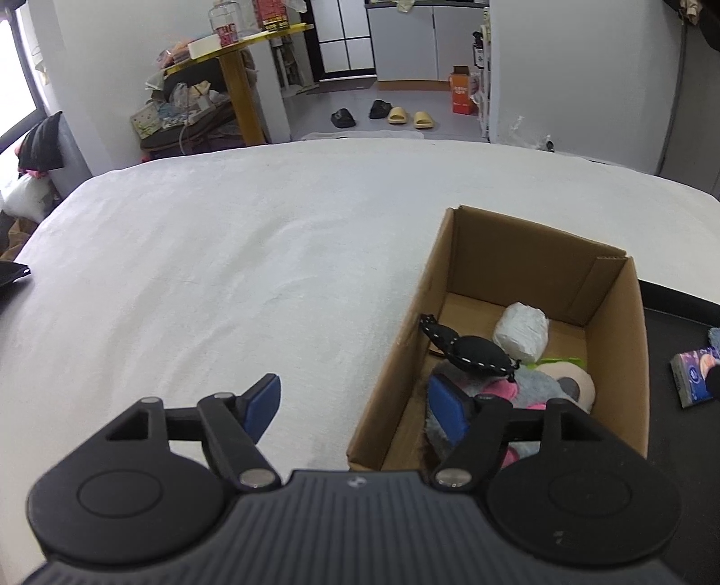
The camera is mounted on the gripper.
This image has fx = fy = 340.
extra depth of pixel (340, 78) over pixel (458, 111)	0.89 m
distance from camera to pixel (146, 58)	1.03 m
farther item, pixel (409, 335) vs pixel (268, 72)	Pixel (268, 72)
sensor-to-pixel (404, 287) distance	0.35 m
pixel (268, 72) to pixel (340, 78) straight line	1.59 m
